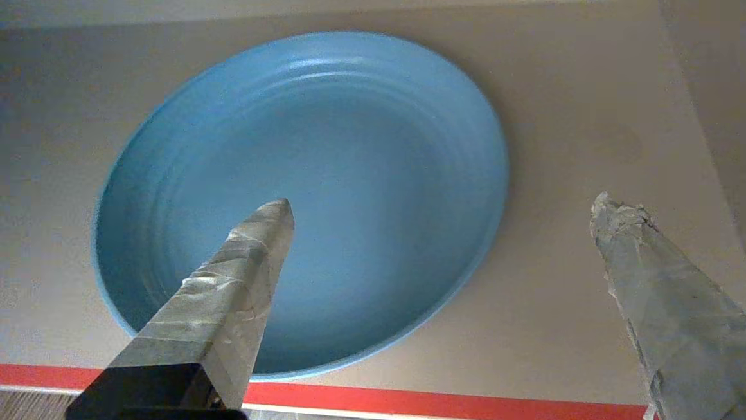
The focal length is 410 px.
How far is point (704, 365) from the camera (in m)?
0.07
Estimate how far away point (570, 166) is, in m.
0.22
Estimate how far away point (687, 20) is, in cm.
23.7
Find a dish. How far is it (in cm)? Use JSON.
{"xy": [302, 199], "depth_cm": 22.7}
